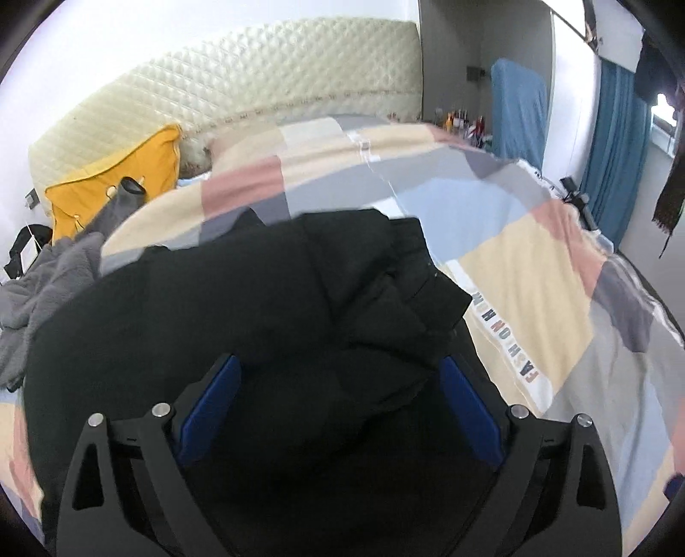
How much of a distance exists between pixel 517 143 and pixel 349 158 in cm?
66.8

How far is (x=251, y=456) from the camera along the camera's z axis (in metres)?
0.105

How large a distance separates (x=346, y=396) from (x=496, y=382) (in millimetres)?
185

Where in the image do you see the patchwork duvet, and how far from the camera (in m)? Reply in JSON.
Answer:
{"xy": [504, 257], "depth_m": 0.341}

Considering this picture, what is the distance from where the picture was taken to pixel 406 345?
5.40 inches

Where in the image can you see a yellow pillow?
[116, 180]

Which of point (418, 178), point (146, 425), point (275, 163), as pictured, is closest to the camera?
point (146, 425)

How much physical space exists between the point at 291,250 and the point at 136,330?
0.108 metres

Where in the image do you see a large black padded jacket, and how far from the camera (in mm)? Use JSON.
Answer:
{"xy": [257, 309], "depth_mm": 137}

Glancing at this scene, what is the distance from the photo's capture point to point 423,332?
0.136m

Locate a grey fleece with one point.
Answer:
[47,283]

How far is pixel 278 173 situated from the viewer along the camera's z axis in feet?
1.736

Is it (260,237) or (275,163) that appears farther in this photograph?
(275,163)

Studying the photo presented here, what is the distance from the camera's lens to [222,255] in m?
0.146

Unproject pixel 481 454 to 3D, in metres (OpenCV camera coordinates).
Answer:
(0.045, 0.055, 0.062)

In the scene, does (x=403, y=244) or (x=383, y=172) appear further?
(x=383, y=172)

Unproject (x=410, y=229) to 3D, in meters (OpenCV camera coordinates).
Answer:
(0.050, -0.038, 0.180)

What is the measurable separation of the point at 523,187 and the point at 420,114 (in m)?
0.715

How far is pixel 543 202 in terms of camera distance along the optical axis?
419mm

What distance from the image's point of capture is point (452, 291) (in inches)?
5.64

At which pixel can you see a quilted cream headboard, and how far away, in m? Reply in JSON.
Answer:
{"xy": [274, 73], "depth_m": 0.676}

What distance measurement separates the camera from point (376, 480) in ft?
0.368

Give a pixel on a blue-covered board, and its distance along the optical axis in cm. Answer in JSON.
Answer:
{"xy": [517, 112], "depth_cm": 61.0}
